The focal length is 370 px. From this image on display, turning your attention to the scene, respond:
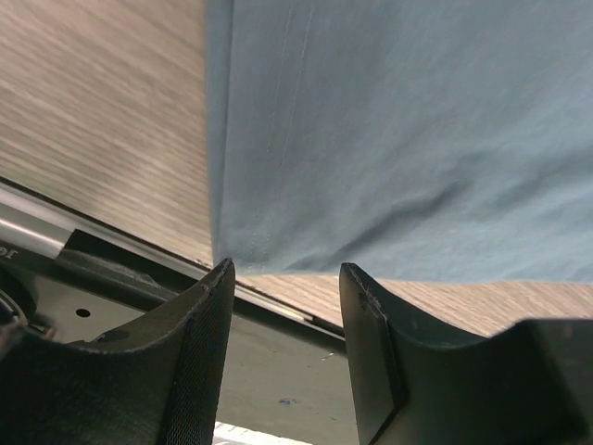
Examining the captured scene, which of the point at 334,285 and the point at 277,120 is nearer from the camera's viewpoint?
the point at 277,120

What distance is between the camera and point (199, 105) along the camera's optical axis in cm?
12.2

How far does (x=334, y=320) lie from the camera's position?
202 millimetres

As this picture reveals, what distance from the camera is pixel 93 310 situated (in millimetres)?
172

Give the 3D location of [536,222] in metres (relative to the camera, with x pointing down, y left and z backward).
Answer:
(-0.001, -0.111, -0.167)

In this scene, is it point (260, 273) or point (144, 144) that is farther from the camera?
point (260, 273)

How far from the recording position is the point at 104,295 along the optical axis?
0.168 meters

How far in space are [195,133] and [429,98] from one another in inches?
3.27

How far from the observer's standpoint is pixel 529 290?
19.8cm

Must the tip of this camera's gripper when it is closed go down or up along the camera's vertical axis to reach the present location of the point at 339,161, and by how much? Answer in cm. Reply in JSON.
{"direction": "up", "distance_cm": 4.2}

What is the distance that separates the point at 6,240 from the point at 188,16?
0.120 metres

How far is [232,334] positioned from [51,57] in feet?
0.479

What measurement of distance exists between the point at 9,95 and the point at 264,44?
0.272ft

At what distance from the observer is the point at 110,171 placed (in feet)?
0.439

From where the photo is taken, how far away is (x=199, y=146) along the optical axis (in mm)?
131

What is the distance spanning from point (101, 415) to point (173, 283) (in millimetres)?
121

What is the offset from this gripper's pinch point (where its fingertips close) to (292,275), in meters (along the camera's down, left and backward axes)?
(0.007, -0.001, -0.027)

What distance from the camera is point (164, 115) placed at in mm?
123

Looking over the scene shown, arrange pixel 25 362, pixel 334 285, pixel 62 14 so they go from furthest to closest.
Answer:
1. pixel 334 285
2. pixel 62 14
3. pixel 25 362

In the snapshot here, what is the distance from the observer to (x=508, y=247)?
17.6cm

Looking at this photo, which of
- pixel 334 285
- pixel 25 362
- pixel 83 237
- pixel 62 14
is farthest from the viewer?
pixel 334 285

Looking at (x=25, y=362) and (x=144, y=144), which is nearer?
(x=25, y=362)

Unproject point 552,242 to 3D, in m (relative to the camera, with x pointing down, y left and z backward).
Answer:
(0.009, -0.125, -0.176)

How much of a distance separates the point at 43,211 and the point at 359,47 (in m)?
0.136

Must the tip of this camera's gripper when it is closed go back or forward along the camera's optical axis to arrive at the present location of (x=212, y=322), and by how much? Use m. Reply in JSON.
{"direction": "back", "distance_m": 0.044}

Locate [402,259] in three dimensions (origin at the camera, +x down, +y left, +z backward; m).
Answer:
(0.017, -0.050, -0.175)

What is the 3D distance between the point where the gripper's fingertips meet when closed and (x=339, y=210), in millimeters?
32
